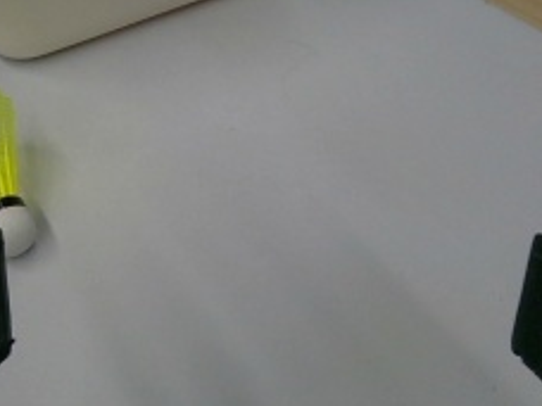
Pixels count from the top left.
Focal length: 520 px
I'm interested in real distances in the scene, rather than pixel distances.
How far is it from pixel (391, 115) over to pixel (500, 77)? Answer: 86 millimeters
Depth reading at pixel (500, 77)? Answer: 357 millimeters
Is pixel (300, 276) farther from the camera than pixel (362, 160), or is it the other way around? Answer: pixel (362, 160)
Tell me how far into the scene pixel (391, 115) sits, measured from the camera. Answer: 327 millimeters
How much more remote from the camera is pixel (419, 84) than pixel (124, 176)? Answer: 66 millimeters
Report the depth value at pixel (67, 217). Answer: 261 millimeters
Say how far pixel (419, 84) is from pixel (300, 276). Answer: 169 millimeters
